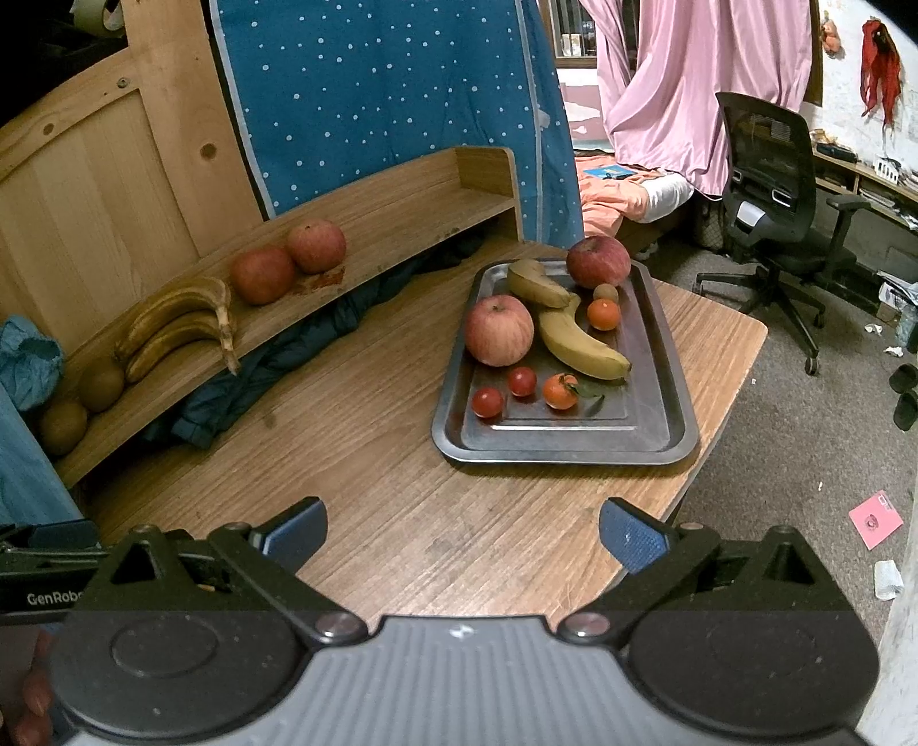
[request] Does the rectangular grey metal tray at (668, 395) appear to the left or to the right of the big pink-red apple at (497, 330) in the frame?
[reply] right
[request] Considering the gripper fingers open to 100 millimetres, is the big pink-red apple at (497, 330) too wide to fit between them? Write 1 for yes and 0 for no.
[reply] 0
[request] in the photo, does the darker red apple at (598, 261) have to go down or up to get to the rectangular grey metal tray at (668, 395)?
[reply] down
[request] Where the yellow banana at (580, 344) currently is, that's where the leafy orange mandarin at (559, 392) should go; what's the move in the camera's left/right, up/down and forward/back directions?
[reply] right by 25 millimetres, up by 41 millimetres, forward by 27 millimetres
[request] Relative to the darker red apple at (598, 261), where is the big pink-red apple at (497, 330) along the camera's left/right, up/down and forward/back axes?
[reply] left by 112 millimetres, down by 85 millimetres, back by 59 millimetres
